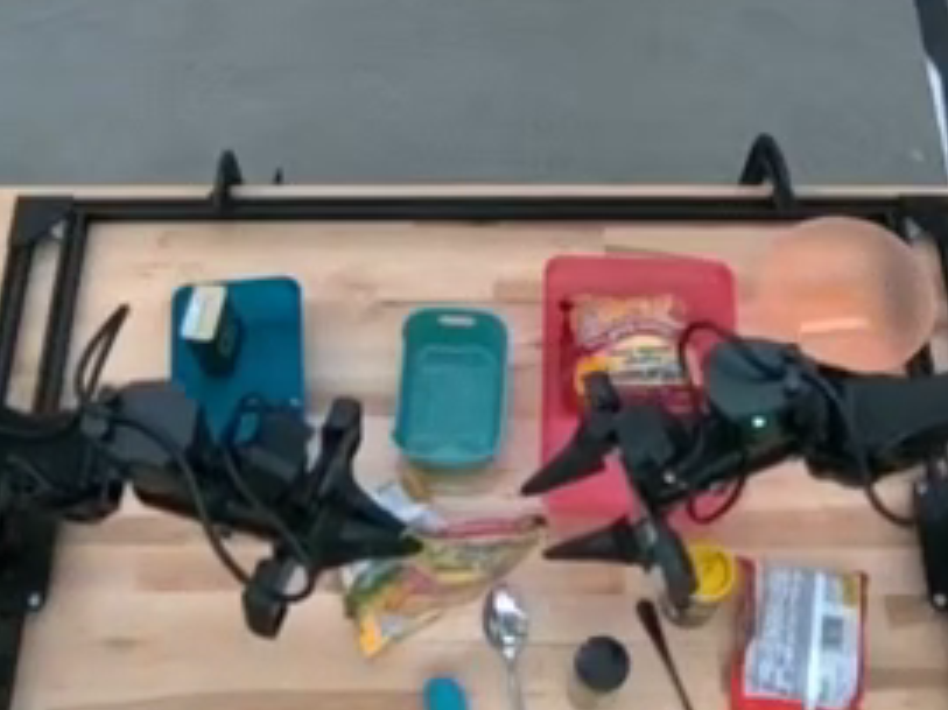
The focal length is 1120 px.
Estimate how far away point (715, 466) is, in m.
0.812
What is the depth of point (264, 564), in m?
0.730
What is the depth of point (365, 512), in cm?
77.9
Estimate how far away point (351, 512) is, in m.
0.785
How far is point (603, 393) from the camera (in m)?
0.855
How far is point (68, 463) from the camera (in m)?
0.775
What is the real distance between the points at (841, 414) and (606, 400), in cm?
17.0
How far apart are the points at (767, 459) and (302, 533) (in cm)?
34.2
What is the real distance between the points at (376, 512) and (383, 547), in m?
0.025
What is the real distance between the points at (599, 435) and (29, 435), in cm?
41.2
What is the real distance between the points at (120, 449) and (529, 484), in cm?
31.0
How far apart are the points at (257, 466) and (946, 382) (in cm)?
46.8
